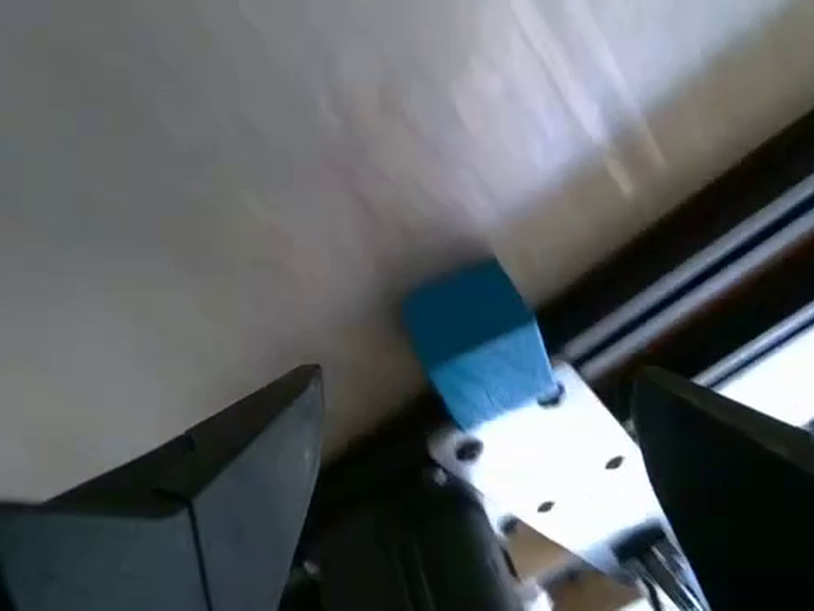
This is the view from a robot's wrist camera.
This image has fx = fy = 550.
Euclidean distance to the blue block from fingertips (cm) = 3.0
